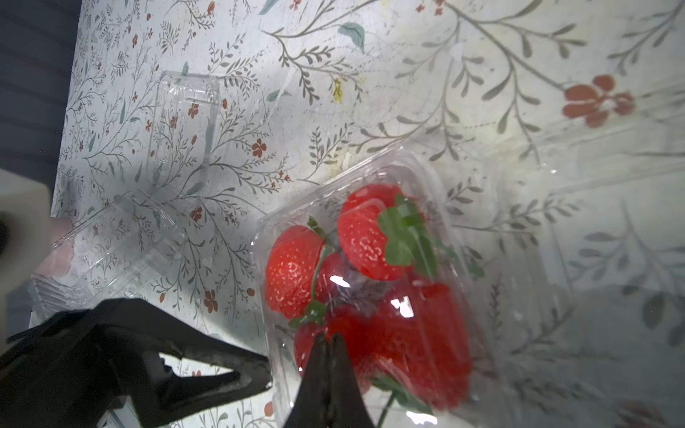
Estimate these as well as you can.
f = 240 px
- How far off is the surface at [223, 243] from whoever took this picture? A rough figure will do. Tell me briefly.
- About 8 in.
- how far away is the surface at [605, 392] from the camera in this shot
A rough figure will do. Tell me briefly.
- 3 in, roughly.
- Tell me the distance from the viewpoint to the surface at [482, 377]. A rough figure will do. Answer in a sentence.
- Its depth is about 4 in.
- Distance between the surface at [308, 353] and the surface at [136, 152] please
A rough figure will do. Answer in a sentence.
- I get 13 in.
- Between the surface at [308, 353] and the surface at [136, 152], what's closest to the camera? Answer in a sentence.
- The closer one is the surface at [308, 353].
